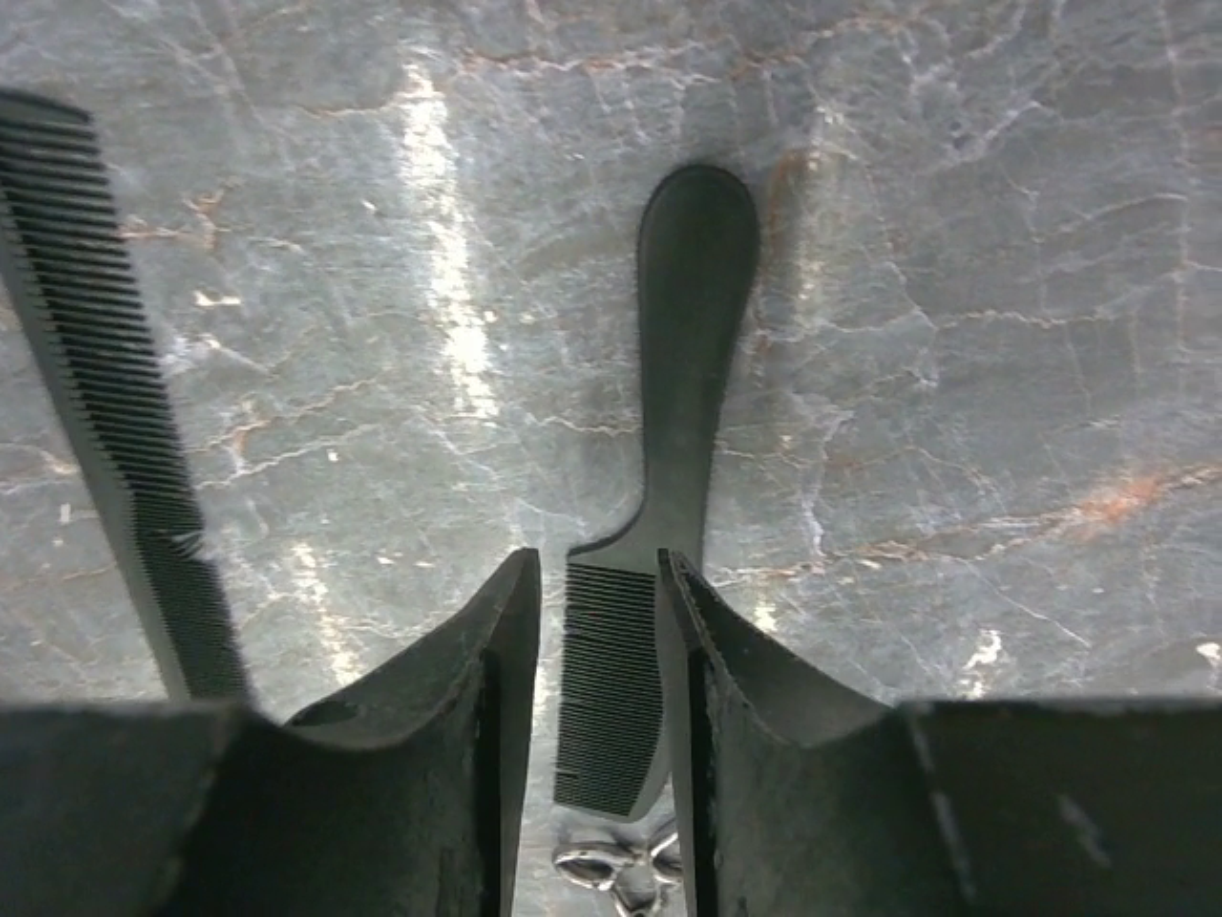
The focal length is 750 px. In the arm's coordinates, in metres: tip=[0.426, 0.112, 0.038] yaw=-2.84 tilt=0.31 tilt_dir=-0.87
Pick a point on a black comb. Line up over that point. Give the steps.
Black comb: pixel (65, 268)
Going straight down, the gripper lands at: (611, 490)
Offset right in the image: about -0.114 m
Offset up in the image: about 0.048 m
Image right, in the arm's axes = (cos(yaw), sin(yaw)) = (cos(-2.84), sin(-2.84)) = (-0.955, -0.297)
Image up, in the arm's axes = (-sin(yaw), cos(yaw)) = (0.297, -0.955)
Move = offset right * image right + offset up * image up = -0.114 * (-0.955, -0.297) + 0.048 * (0.297, -0.955) = (0.123, -0.012) m
New position = tip + move = (0.426, 0.112) + (0.123, -0.012) = (0.549, 0.100) m
Length of the move = sqrt(0.123^2 + (-0.012)^2) = 0.124 m
Lined up to begin with (within 0.02 m)? 0.124 >= 0.02, so no
